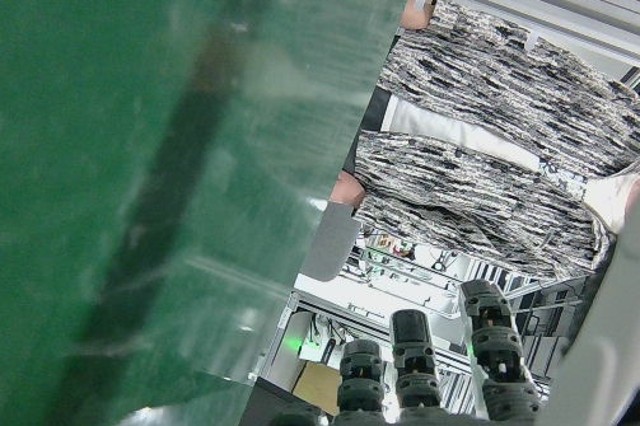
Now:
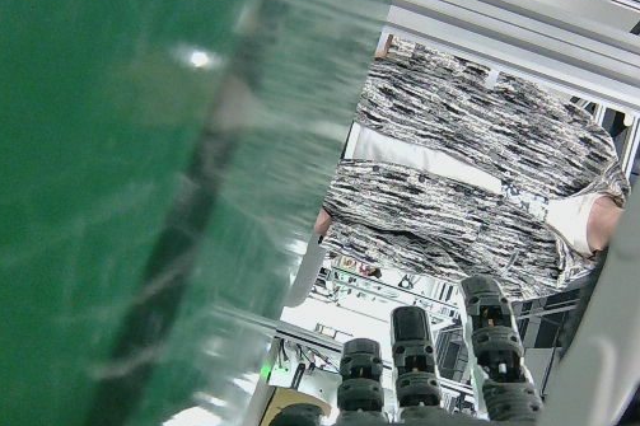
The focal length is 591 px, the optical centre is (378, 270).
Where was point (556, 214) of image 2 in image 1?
[594, 194]
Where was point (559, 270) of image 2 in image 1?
[594, 251]
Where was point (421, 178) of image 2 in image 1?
[458, 153]
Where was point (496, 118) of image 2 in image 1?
[537, 94]
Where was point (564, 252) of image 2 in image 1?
[600, 233]
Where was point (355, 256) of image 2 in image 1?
[388, 230]
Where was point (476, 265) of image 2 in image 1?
[510, 243]
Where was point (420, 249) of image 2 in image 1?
[453, 225]
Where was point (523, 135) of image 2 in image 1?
[564, 112]
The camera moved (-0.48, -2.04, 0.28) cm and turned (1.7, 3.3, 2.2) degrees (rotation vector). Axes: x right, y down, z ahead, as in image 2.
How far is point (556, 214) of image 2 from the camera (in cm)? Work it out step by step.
Same point in image 1: (594, 194)
Lens distortion: small
Corrected for the turn = (594, 194) rotated by (-1.7, -3.3, -2.2) degrees = (553, 206)
Shift in y = 206 - 214 = -8 px, too small to triangulate
Estimated depth ≈ 130.1 cm
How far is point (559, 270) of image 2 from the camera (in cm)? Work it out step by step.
Same point in image 1: (594, 251)
Lens distortion: small
Corrected for the turn = (594, 251) rotated by (-1.7, -3.3, -2.2) degrees = (556, 261)
Shift in y = 261 - 270 = -9 px, too small to triangulate
Estimated depth ≈ 137.6 cm
